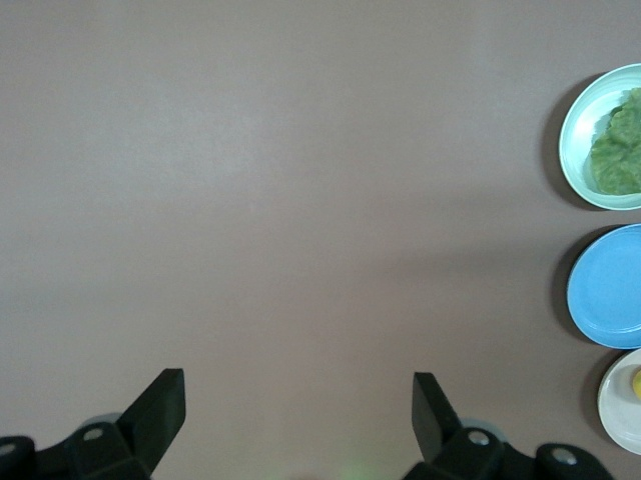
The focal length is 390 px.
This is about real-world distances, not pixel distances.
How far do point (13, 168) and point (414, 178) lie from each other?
606 mm

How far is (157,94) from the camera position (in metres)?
0.560

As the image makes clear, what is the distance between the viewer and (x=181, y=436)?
67.0cm

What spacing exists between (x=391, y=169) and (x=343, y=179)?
0.237ft

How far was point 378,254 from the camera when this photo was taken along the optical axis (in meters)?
0.598

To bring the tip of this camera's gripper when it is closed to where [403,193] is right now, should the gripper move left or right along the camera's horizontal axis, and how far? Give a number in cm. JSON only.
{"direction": "right", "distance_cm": 12.9}

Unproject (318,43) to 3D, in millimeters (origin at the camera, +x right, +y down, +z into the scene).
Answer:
(-7, -282, 541)

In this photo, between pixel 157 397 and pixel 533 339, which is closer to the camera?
pixel 157 397

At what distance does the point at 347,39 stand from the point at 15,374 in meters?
0.762

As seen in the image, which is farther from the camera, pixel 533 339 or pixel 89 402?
pixel 89 402

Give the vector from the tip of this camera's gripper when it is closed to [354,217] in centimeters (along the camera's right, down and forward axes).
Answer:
(5.6, -10.3, 42.4)

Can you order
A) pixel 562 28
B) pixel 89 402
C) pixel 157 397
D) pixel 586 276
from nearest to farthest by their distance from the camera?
1. pixel 157 397
2. pixel 562 28
3. pixel 586 276
4. pixel 89 402

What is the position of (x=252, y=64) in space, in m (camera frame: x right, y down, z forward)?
(-0.101, -0.256, 0.549)

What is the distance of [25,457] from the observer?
9.8 centimetres

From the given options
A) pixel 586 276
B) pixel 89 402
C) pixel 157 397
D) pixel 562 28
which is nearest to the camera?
pixel 157 397

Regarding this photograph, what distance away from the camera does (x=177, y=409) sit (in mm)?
145

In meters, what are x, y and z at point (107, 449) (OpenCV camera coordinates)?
(-0.056, 0.053, 0.100)

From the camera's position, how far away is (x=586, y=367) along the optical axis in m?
0.627

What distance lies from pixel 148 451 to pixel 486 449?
10.0 cm

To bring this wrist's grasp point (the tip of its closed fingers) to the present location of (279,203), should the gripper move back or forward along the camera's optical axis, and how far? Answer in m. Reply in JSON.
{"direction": "forward", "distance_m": 0.422}

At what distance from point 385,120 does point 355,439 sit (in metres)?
0.526

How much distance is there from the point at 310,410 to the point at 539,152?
0.543 meters

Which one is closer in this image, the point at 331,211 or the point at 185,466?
the point at 331,211

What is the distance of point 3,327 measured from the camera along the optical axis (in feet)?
2.092

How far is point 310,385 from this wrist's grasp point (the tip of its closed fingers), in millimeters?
511

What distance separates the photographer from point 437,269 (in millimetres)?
601

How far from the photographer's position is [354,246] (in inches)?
23.49
